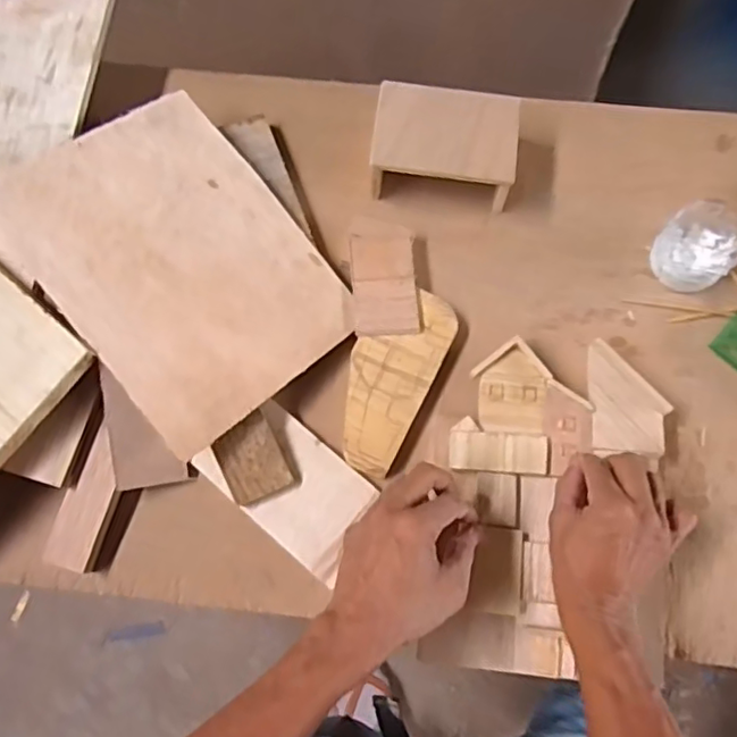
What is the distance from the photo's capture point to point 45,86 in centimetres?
61.7

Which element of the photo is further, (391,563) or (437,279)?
(437,279)

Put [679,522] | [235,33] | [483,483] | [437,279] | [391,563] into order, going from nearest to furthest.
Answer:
[391,563]
[679,522]
[483,483]
[437,279]
[235,33]

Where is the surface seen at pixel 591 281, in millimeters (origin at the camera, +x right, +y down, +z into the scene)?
(213, -84, 632)

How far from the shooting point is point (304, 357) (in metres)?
0.584

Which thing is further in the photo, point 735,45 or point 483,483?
point 735,45

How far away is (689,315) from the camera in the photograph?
2.024ft

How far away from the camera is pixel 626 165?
66.5cm

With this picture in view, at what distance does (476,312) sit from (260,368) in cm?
20.8

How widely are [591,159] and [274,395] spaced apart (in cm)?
39.4

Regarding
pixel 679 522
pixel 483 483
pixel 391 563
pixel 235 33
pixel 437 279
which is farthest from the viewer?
pixel 235 33

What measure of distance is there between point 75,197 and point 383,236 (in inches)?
10.80

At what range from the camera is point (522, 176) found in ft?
2.123

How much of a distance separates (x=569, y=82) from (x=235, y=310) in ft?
1.974

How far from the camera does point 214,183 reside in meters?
0.601

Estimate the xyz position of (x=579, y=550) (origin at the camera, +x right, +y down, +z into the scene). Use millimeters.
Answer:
(154, 132, 482)

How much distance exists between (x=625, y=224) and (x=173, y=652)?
1118 millimetres

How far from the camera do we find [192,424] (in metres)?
0.539

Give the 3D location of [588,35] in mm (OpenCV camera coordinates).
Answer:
(285, -431, 855)

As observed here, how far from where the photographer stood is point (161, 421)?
0.532 m

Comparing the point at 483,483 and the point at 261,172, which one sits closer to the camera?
the point at 483,483

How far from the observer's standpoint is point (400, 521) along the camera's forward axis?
45.1 cm

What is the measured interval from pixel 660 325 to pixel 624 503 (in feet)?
0.707
